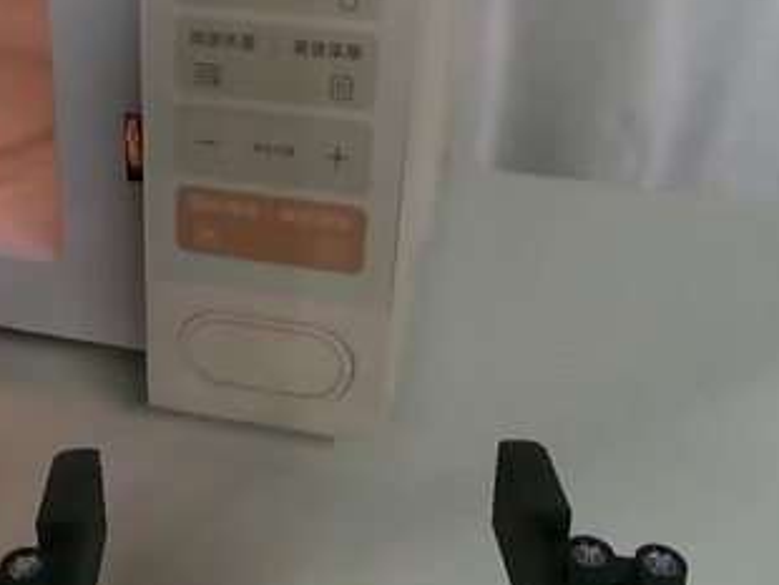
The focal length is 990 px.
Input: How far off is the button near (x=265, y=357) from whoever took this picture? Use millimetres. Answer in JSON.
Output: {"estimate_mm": 319}
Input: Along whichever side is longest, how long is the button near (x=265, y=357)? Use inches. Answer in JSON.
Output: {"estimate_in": 2.2}
